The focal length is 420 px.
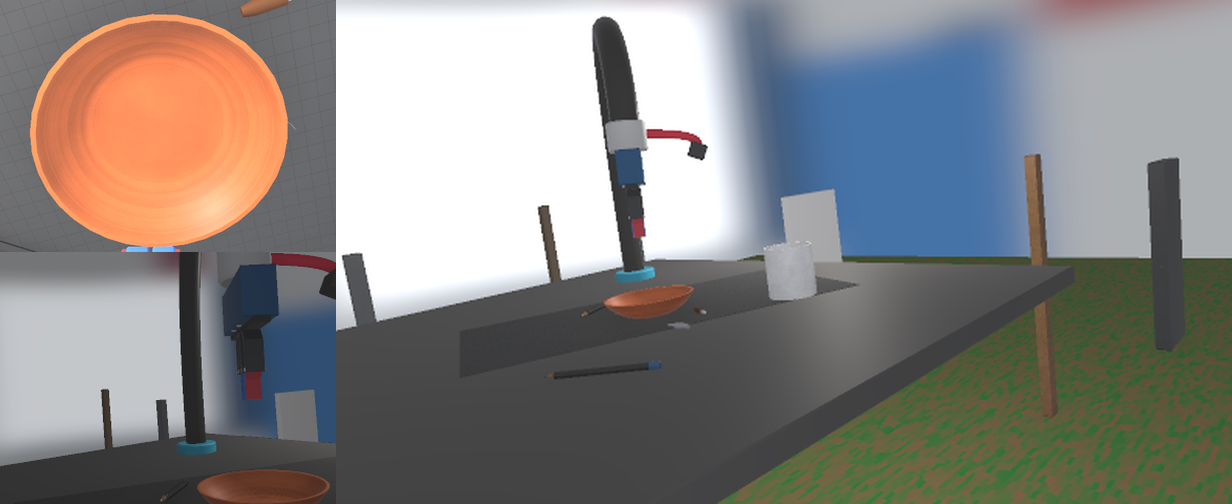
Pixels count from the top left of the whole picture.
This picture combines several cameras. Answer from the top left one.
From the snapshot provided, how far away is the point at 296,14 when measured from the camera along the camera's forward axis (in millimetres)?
243

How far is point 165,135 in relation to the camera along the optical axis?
0.27 metres

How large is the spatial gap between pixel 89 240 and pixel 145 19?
0.559 ft

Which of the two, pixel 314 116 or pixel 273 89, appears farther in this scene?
pixel 314 116

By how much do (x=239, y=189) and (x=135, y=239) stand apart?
0.07 m

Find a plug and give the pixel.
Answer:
(268, 3)

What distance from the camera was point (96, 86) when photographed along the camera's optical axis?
0.807ft

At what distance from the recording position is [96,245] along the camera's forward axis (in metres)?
0.30

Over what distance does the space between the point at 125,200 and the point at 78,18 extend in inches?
4.68

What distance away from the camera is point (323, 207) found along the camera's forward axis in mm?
299

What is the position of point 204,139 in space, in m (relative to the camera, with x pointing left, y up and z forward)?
(-0.024, -0.008, 0.267)

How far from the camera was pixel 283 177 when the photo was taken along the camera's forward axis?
28.7cm

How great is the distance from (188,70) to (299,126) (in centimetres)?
8.3

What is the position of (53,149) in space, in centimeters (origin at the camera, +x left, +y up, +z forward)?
(6.8, -1.4, 24.5)

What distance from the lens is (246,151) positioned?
261 mm

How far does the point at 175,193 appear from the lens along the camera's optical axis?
27.7cm

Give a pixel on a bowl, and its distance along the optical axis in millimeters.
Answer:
[158,130], 263 millimeters

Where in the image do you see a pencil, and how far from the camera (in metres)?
(7, 249), 0.290 metres
